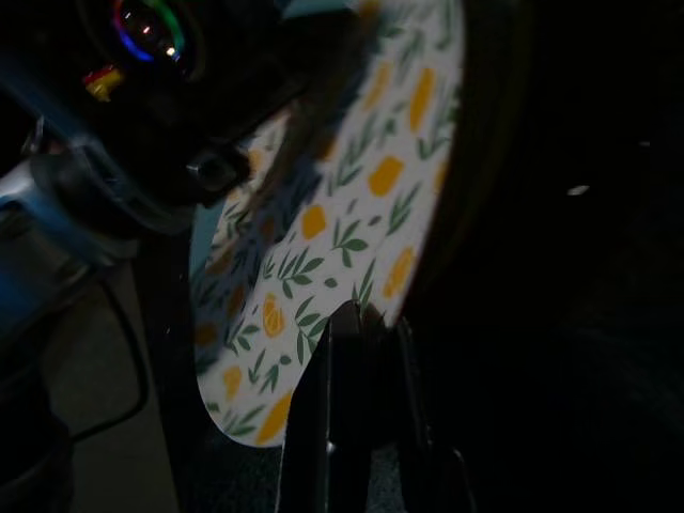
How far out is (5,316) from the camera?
0.17 m

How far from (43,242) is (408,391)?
164 mm

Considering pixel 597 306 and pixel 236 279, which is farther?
pixel 236 279

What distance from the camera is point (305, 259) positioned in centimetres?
15.8

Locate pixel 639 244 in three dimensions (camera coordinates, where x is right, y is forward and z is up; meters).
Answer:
(0.070, 0.101, 0.001)

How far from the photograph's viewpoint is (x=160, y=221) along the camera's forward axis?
0.18 meters

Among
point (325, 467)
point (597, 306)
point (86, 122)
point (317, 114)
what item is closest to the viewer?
point (325, 467)

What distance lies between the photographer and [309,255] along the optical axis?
0.512ft

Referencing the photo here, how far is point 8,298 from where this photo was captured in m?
0.17

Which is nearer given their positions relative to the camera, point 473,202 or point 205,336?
point 473,202

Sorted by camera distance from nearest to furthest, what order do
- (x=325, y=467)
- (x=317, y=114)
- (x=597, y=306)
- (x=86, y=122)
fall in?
(x=325, y=467) < (x=597, y=306) < (x=86, y=122) < (x=317, y=114)

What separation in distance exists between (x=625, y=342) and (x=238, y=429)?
0.12 m

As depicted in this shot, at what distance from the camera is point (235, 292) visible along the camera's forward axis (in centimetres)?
19.7

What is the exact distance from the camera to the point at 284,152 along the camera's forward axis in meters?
0.20

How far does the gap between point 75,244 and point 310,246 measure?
3.82 inches

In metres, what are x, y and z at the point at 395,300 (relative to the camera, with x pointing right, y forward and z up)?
(0.012, 0.095, -0.011)

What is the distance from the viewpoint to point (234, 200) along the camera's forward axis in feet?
0.80

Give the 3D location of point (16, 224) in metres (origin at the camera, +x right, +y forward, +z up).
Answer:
(-0.126, 0.166, 0.009)

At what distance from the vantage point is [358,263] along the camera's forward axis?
0.417 ft

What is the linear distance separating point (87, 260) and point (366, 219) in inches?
4.83

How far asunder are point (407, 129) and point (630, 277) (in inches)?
2.59

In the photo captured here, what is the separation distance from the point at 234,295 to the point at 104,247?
0.186 ft

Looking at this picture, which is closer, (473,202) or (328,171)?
(473,202)
